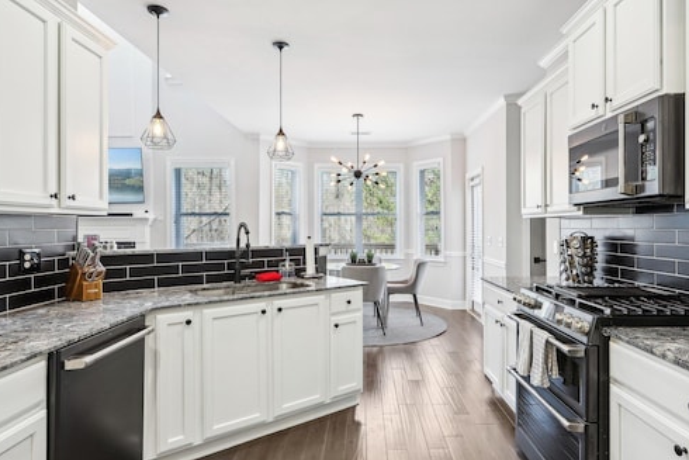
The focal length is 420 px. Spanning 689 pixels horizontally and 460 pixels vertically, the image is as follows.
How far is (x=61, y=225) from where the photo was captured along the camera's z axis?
2502 mm

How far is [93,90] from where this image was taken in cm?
228

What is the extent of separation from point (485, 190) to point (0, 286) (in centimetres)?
499

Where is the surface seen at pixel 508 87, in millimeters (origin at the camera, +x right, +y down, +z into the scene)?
(1769, -1529, 4421)

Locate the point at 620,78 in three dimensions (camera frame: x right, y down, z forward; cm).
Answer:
(134, -73, 196)

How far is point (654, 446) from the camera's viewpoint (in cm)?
139

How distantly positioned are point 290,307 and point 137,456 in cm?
109

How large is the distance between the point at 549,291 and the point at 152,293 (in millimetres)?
2347

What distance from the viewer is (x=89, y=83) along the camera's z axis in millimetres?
2249

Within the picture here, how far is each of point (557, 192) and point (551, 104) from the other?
2.14 feet

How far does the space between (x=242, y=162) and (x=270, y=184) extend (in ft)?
1.86

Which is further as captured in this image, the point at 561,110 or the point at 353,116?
the point at 353,116

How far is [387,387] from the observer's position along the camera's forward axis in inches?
137

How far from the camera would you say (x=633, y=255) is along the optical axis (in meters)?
2.47

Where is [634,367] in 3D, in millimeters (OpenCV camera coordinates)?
(1056, 499, 1491)

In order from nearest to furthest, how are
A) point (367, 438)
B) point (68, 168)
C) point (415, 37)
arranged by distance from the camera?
1. point (68, 168)
2. point (367, 438)
3. point (415, 37)

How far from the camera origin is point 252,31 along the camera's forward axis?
3208mm

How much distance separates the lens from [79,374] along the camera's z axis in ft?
5.57

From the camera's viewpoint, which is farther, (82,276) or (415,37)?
(415,37)

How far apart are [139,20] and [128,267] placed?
1.80 metres

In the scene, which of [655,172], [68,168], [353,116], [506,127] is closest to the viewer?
[655,172]

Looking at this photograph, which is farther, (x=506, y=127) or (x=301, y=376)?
(x=506, y=127)

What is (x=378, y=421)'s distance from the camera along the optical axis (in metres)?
2.90
